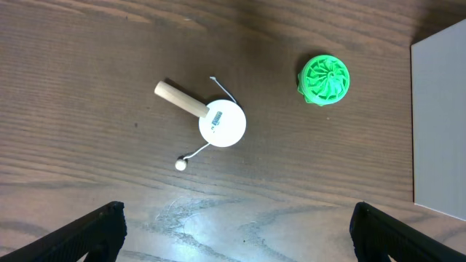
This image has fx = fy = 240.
Sweeping the small white drum toy seen at 221,121 away from the green ribbed ball seen at 325,80 means moving it which way in the image, right or left? left
In 'from the camera, the small white drum toy seen at 221,121 is on the ___ of the green ribbed ball seen at 325,80', which option is incorrect, left or right? right
